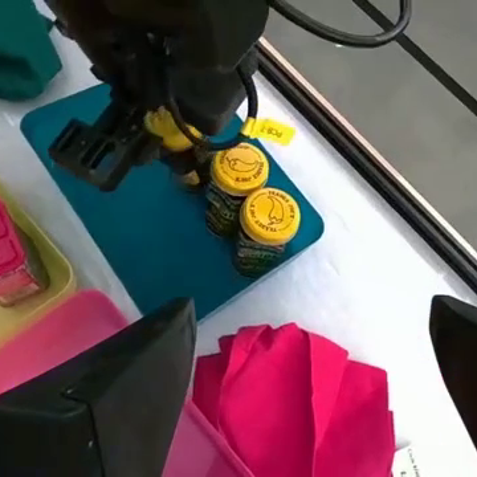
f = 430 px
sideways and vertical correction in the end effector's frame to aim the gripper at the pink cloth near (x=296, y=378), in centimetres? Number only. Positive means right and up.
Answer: 0.8, -19.6
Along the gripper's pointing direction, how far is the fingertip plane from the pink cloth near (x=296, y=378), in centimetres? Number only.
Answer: 22.3
